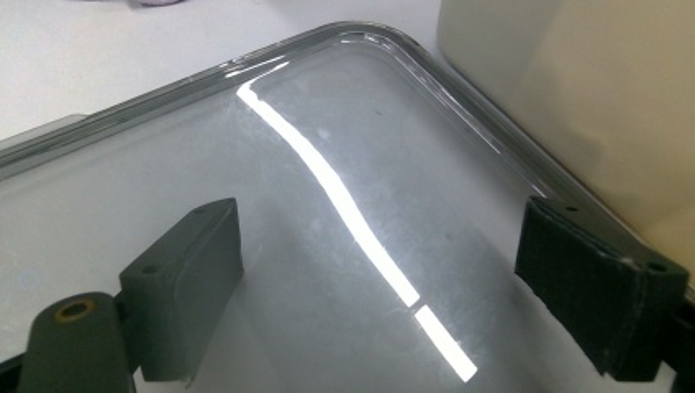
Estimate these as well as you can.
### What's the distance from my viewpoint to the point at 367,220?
11 centimetres

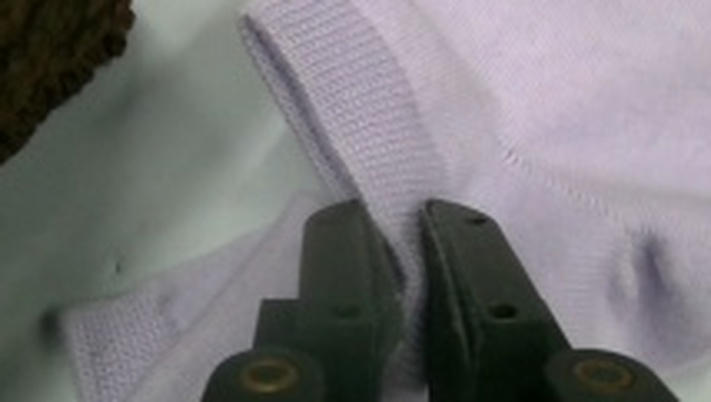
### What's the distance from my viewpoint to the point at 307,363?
7 centimetres

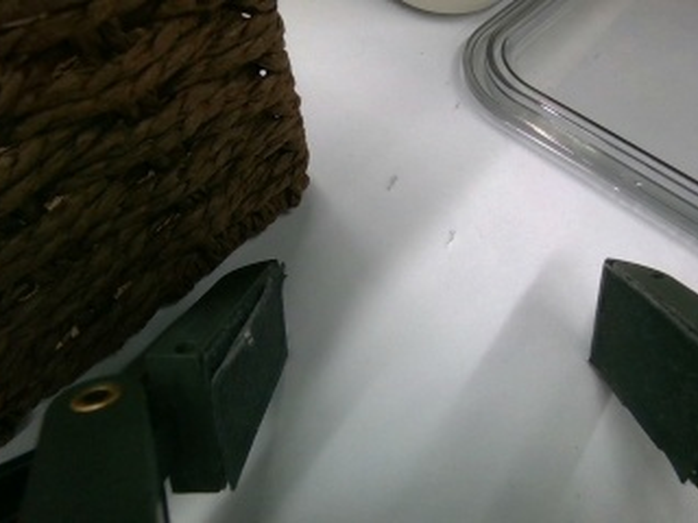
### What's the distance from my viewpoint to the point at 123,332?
10 centimetres

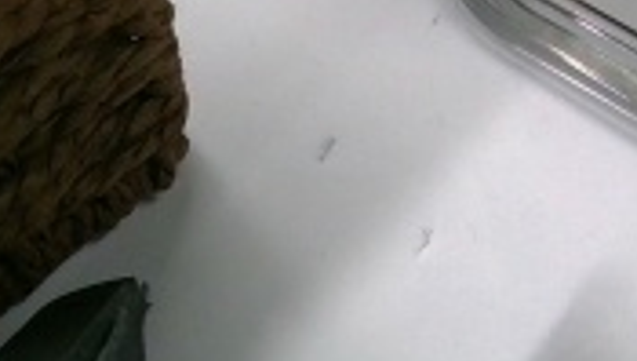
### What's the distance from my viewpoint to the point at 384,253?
12 centimetres

